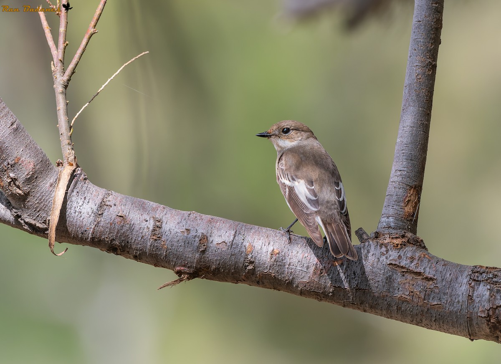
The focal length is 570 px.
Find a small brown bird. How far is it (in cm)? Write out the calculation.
Position in the image: (312, 185)
Endpoints: (281, 121), (350, 258)
Size in pixels = √((350 - 281)² + (258 - 121)²) = 153 px
Physical size ≈ 12.0 cm
Depth = focal length × physical size / size in pixels = 570 × 12.0 / 153 = 44.7 cm
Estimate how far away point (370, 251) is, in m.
0.339
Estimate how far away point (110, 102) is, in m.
0.635
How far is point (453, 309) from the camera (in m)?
0.315
